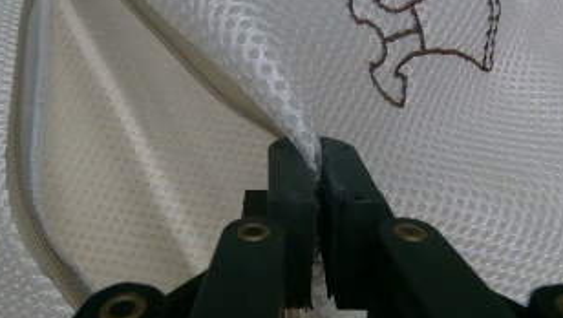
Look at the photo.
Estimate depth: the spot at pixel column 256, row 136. 16.6 centimeters.
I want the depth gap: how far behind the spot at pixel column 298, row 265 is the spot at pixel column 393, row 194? 8.8 centimeters.
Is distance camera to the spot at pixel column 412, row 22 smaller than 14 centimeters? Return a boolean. False
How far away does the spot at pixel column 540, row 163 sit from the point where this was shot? 19.2 centimeters.
